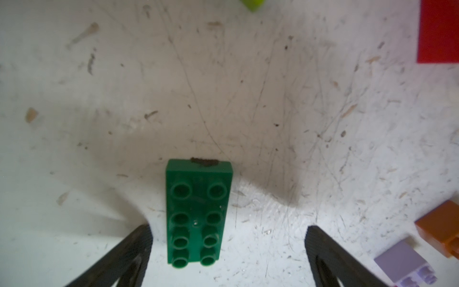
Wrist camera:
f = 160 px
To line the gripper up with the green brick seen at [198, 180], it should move 1.4 centimeters to the left and 4.0 centimeters up.
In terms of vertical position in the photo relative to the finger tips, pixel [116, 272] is further down.
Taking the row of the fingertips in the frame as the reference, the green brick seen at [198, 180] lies above it.
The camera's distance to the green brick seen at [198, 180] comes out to 7.5 centimeters.
